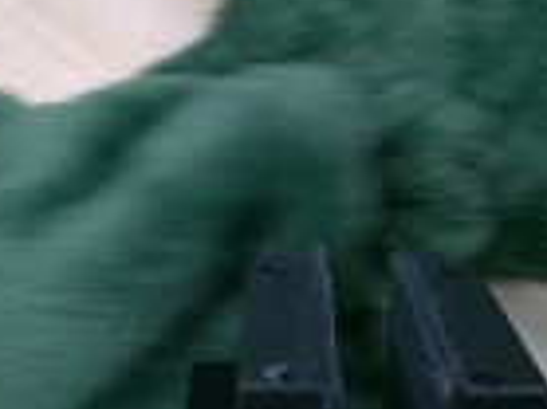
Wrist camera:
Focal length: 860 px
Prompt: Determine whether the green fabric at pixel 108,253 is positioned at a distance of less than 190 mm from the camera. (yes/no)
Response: Yes

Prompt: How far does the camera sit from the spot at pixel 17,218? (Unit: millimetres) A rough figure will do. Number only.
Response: 109

